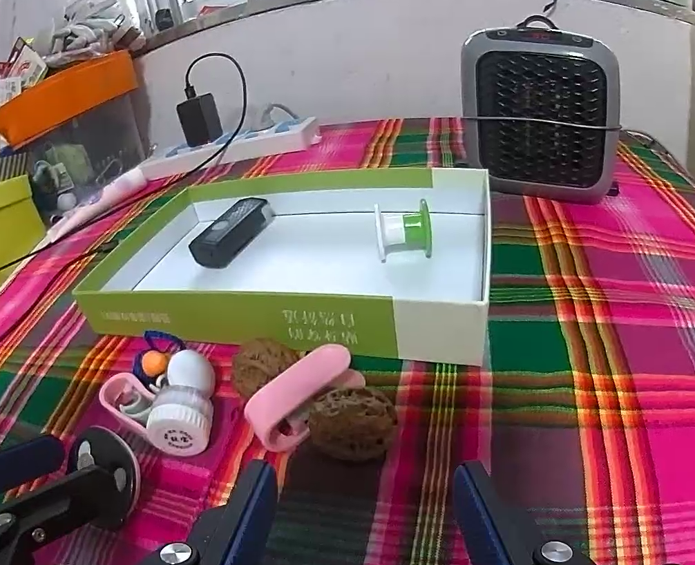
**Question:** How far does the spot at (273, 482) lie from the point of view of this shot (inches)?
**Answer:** Around 4.1 in.

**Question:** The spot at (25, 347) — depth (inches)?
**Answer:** Around 10.3 in.

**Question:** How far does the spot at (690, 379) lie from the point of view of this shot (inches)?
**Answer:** Around 5.7 in.

